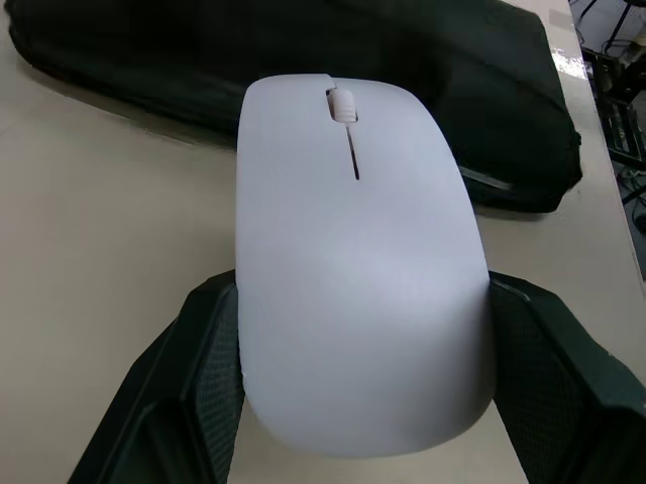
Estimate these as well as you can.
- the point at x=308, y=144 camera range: 4.0 in
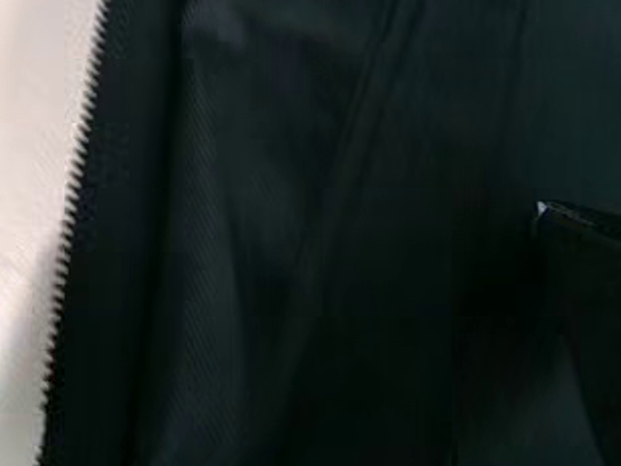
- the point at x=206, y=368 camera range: 4.0 in
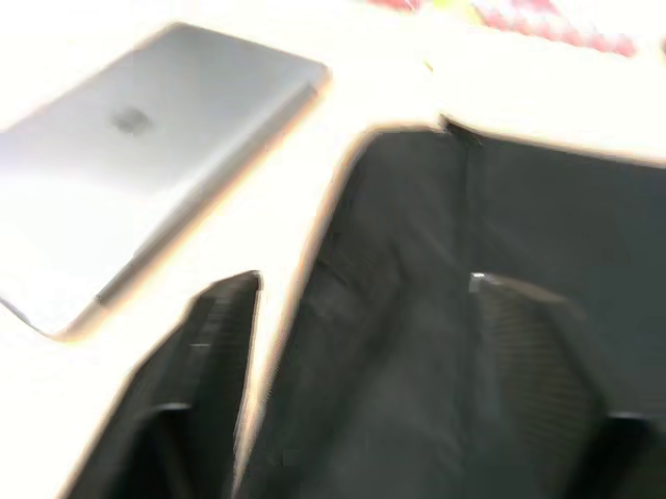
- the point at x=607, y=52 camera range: 15.6 in
